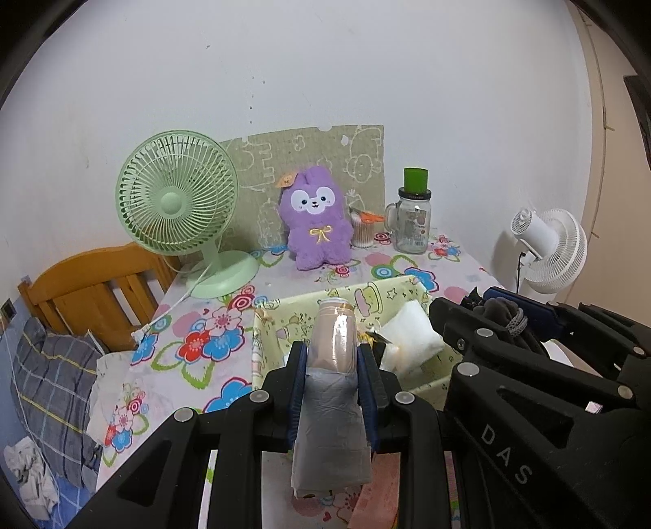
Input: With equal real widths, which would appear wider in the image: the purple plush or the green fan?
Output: The green fan.
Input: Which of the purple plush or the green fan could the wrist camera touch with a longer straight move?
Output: The purple plush.
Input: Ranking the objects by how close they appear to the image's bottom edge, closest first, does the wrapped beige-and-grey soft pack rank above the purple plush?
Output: Yes.
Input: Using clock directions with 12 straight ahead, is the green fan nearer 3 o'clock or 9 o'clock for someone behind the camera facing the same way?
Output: 9 o'clock.
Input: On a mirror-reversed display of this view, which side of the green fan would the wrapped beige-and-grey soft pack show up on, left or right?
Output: Left.
